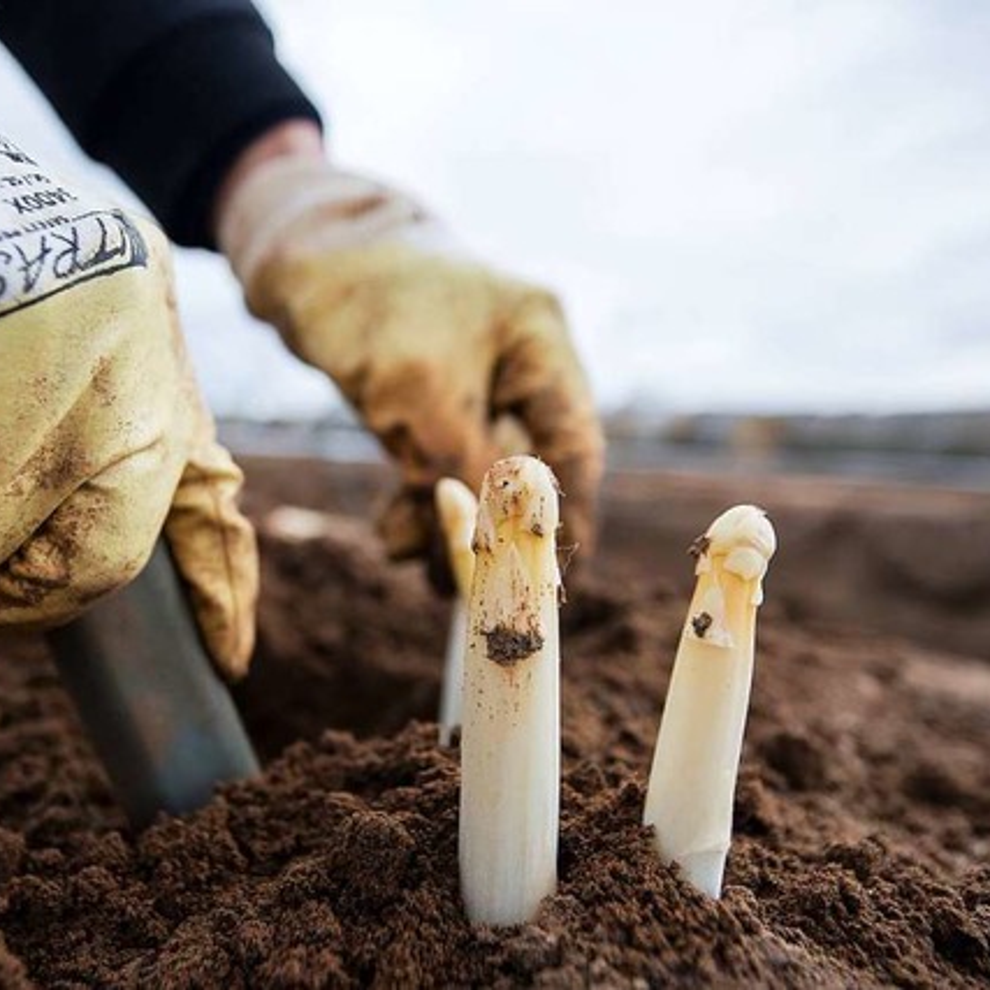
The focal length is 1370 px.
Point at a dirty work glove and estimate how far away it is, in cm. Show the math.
Position in the image: (413, 339)
Edge pixels: (246, 177), (594, 511)
Apparent size = sqrt((594 - 246)^2 + (511 - 177)^2) = 482 px
Actual size: about 18.2 cm
Depth = focal length * actual size / apparent size = 1370 * 18.2 / 482 = 51.7 cm
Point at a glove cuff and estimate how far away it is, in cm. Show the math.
Position in the image: (316, 216)
Edge pixels: (219, 219), (427, 214)
Apparent size = sqrt((427 - 219)^2 + (219 - 214)^2) = 208 px
Actual size: about 8.1 cm
Depth = focal length * actual size / apparent size = 1370 * 8.1 / 208 = 53.4 cm
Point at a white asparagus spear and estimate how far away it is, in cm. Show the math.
Position in the image: (511, 699)
Edge pixels: (501, 921), (520, 457)
Apparent size = sqrt((520 - 501)^2 + (921 - 457)^2) = 464 px
Actual size: about 9.7 cm
Depth = focal length * actual size / apparent size = 1370 * 9.7 / 464 = 28.6 cm
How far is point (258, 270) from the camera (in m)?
0.523
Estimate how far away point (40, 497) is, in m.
0.318
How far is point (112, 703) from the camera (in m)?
0.363
